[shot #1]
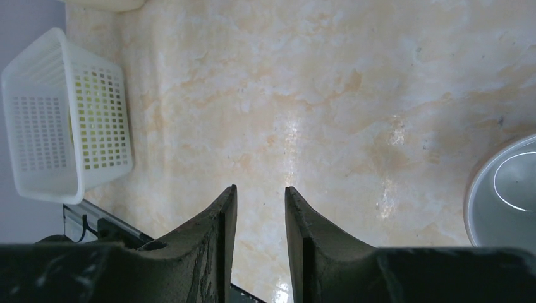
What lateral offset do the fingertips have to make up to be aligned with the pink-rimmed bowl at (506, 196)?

right: 182 mm

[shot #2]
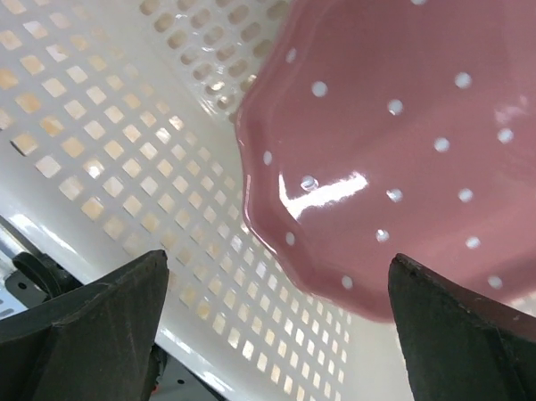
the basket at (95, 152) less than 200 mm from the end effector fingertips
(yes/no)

yes

